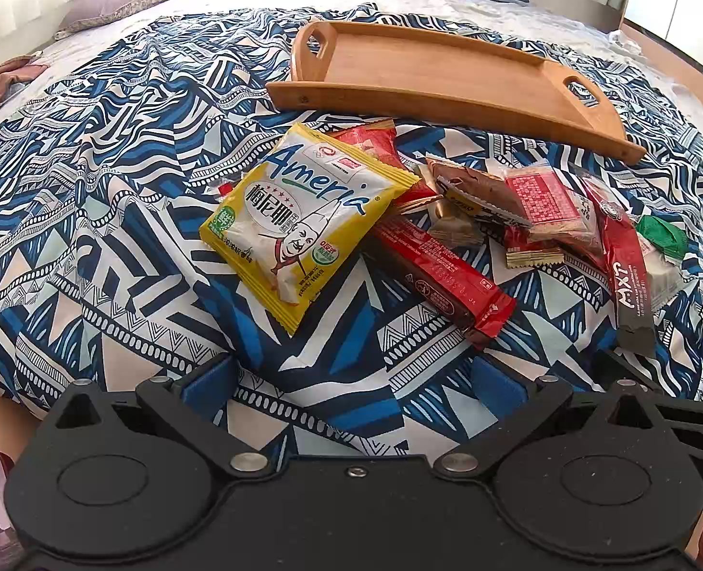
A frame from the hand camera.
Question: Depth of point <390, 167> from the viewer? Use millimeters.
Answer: I'd estimate 162 millimeters.

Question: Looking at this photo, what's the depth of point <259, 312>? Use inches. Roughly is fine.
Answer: It's 6 inches away.

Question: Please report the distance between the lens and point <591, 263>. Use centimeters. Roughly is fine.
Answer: 19 centimeters from the camera.

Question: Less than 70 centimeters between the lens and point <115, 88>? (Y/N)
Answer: Y

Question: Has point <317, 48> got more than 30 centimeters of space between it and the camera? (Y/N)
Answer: Y

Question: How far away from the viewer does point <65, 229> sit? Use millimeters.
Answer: Somewhere near 183 millimeters.

